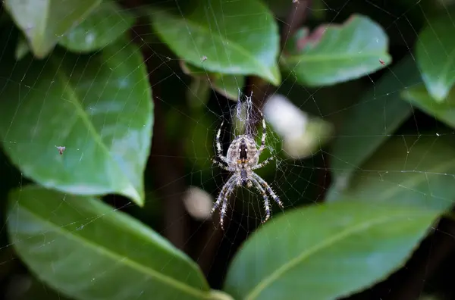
**Question:** In this picture, how far from the camera is the glossy green leaf at (x=372, y=122), in metres? Leave out the unit.
**Answer:** 0.266

